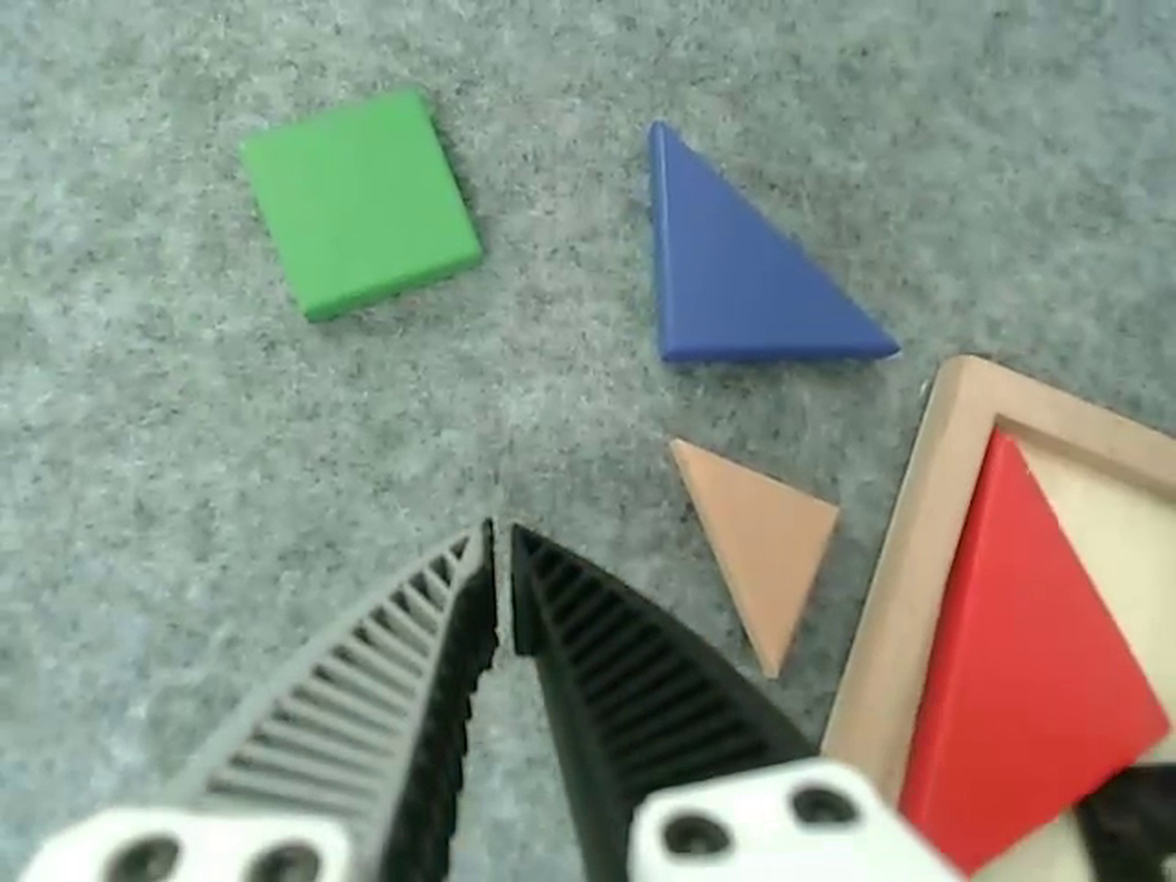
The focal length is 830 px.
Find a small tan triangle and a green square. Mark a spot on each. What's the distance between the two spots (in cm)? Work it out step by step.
Small tan triangle: at (763, 554), depth: about 14.8 cm
Green square: at (364, 203), depth: about 14.8 cm
Difference across the image: about 9.4 cm
Depth difference = 14.8 - 14.8 = 0.0 cm
Distance = sqrt(difference across the image^2 + depth difference^2) = sqrt(9.4^2 + 0.0^2) = 9.4 cm
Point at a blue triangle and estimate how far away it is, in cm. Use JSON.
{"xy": [745, 276], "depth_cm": 15.4}
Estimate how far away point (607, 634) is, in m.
0.102
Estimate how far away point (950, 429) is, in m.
0.157
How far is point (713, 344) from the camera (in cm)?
15.2
